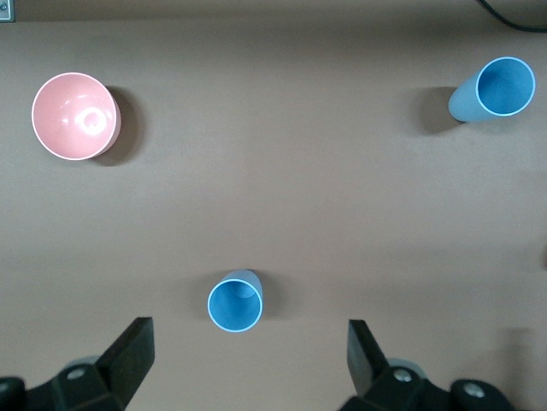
> Hey, could you tell me where the cup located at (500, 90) sits relative to the gripper camera? Give me x, y, z in centimeters, with the axes defined as x forward, y left, z up.
(49.2, -33.8, 17.5)
